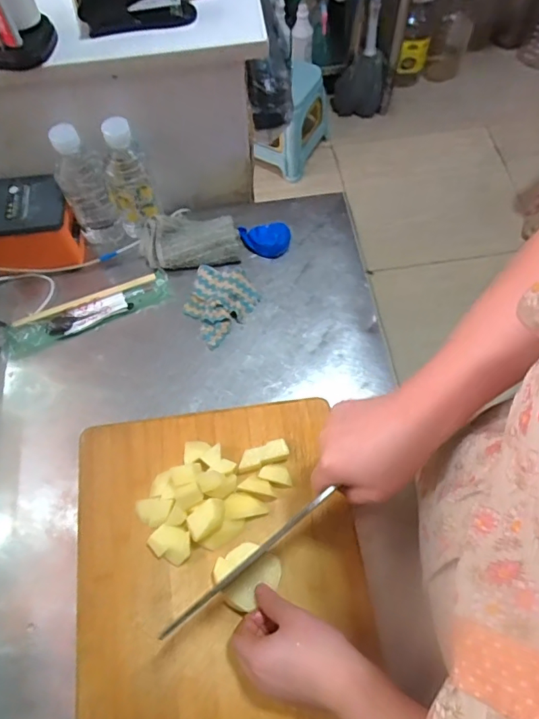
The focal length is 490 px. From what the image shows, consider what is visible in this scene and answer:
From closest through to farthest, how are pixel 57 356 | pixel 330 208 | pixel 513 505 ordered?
pixel 513 505 < pixel 57 356 < pixel 330 208

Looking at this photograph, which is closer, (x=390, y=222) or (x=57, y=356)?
(x=57, y=356)

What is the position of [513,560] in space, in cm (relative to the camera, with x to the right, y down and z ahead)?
(12.4, 10.3, 24.6)

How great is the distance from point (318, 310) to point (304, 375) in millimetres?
95

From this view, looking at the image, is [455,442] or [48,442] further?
[48,442]

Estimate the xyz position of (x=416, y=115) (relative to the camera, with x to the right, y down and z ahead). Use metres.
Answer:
(0.558, -0.922, 1.933)

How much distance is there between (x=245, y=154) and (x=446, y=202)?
128.6cm

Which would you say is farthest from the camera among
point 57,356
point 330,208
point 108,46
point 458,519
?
point 330,208

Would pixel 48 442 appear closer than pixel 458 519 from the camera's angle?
No

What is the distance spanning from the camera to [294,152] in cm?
174.0

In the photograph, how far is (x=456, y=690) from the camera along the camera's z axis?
228 mm

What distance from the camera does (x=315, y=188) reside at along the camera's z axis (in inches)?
71.21

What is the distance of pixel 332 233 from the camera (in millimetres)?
704

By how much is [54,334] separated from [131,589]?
0.33 meters

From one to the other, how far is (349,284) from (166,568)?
42.0cm

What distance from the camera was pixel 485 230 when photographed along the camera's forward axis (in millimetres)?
1673

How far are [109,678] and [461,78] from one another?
7.502 feet

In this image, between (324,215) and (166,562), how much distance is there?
507 millimetres

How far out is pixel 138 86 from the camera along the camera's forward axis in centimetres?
57.4

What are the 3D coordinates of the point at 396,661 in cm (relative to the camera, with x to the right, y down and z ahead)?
(12.5, 29.8, 46.7)

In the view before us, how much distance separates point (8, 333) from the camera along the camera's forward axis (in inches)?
24.64

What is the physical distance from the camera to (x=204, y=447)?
53.9 cm

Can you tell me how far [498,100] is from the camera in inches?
76.73
